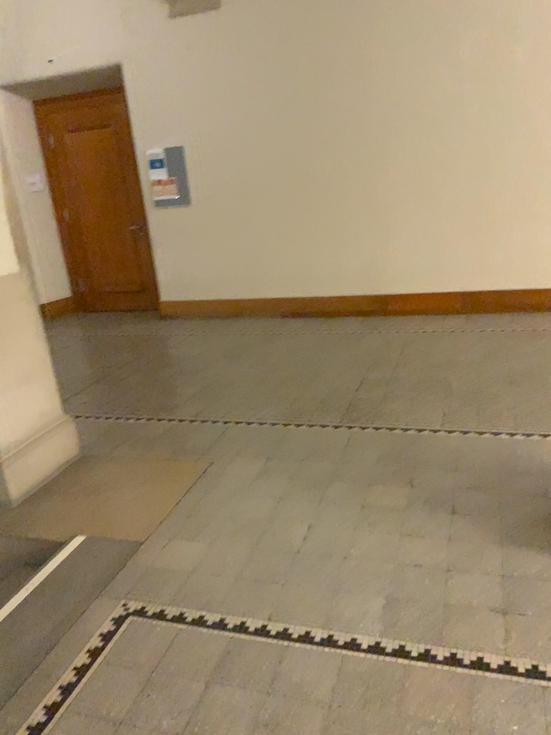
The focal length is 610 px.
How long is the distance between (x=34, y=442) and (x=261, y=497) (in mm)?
1310

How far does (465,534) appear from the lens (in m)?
2.56

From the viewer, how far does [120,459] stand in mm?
3604

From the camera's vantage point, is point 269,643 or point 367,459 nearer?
point 269,643

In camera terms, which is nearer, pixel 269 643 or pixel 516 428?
pixel 269 643

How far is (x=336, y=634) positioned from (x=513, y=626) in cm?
60

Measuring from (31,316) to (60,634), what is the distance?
175 cm

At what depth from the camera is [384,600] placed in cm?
222

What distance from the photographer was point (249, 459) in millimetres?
3432

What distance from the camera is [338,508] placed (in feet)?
9.34

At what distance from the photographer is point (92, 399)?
459 centimetres

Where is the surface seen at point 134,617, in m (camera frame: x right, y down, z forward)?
(-0.52, 0.96, 2.26)

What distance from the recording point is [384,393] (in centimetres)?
413

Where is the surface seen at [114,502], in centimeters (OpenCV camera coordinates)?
(-81, 73, 310)

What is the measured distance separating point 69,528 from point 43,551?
0.16m

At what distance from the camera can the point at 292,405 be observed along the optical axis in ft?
13.5

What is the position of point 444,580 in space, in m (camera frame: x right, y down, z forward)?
(0.64, 0.83, 2.30)

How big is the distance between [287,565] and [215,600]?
327mm

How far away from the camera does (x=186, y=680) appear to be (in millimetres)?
1954

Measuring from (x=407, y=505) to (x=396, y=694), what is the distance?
3.49ft
